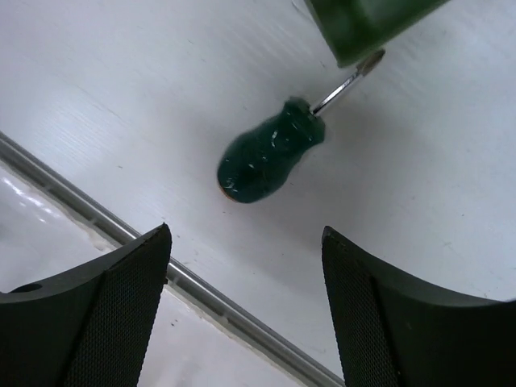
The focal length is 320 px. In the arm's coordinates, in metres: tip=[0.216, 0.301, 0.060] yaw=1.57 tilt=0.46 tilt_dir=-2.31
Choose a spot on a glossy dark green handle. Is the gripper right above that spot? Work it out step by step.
Glossy dark green handle: pixel (270, 157)
Where the gripper would land: (277, 183)
Offset right in the image ≈ 0.004 m
Offset up in the image ≈ 0.031 m
Image right, in the arm's axes = (cos(yaw), sin(yaw)) = (cos(1.57), sin(1.57)) = (0.001, 1.000)
Image up, in the arm's axes = (-sin(yaw), cos(yaw)) = (-1.000, 0.001)
Move = offset right · image right + offset up · image up = 0.004 · (0.001, 1.000) + 0.031 · (-1.000, 0.001) = (-0.031, 0.004) m
New position = tip + move = (0.216, 0.301) + (-0.031, 0.004) = (0.185, 0.305) m
Distance to move = √((-0.031)² + 0.004²) = 0.031 m
Lined up (within 0.02 m)? 0.031 ≥ 0.02, so no
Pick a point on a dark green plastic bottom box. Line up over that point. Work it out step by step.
Dark green plastic bottom box: pixel (362, 24)
Where the gripper would land: (277, 183)
Offset right in the image ≈ 0.034 m
Offset up in the image ≈ 0.086 m
Image right, in the arm's axes = (cos(yaw), sin(yaw)) = (cos(1.57), sin(1.57)) = (0.001, 1.000)
Image up, in the arm's axes = (-sin(yaw), cos(yaw)) = (-1.000, 0.001)
Move = offset right · image right + offset up · image up = 0.034 · (0.001, 1.000) + 0.086 · (-1.000, 0.001) = (-0.086, 0.034) m
New position = tip + move = (0.216, 0.301) + (-0.086, 0.034) = (0.130, 0.335) m
Distance to move = √((-0.086)² + 0.034²) = 0.092 m
Already lined up (within 0.02 m)? 0.092 ≥ 0.02, so no
